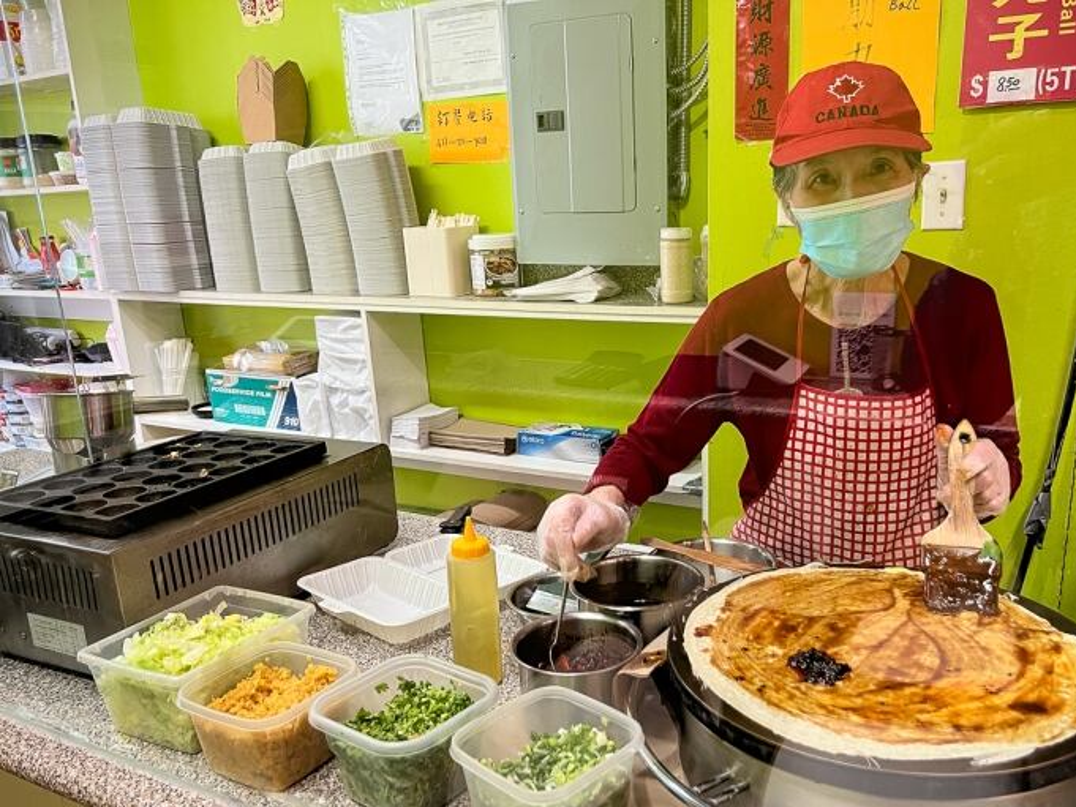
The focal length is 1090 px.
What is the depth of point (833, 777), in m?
0.82
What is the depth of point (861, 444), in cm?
117.8
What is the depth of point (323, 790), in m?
1.03
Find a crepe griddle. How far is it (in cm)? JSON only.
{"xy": [907, 771], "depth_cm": 80.6}
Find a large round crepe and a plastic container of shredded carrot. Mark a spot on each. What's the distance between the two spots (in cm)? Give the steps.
Large round crepe: at (893, 668), depth ≈ 96.3 cm
Plastic container of shredded carrot: at (264, 713), depth ≈ 105.1 cm
Gap across the image ≈ 58.8 cm
Depth gap = 105.1 - 96.3 = 8.8 cm
Straight-line distance = √(gap across the image² + depth gap²) = √(58.8² + 8.8²) = 59.5 cm
